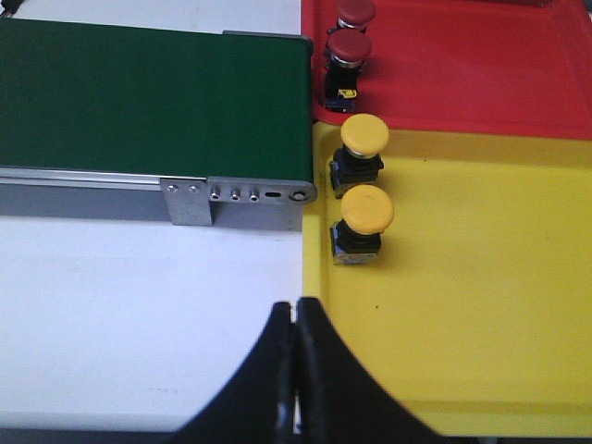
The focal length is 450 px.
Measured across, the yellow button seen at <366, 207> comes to 3.6 cm.
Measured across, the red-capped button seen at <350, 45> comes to 3.8 cm.
